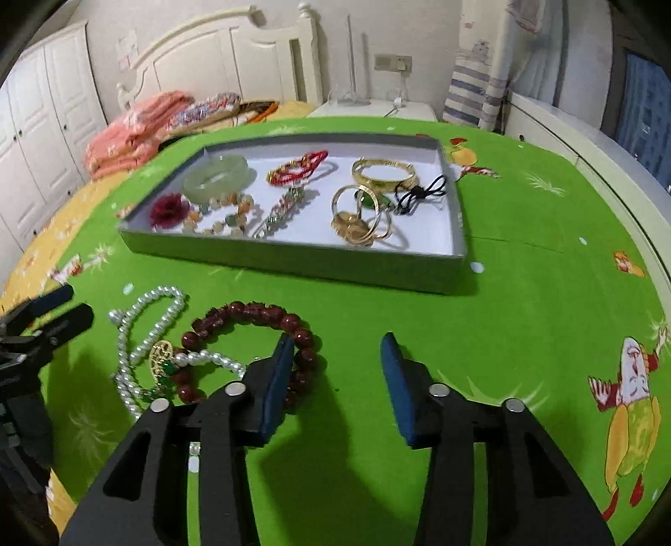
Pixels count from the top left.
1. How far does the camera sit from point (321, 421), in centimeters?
10.7 cm
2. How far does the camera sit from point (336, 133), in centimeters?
24.4 cm
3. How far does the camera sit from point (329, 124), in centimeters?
35.4 cm
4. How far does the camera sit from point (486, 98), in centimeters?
52.5 cm
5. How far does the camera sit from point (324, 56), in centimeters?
90.2 cm
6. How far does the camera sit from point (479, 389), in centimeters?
10.7 cm
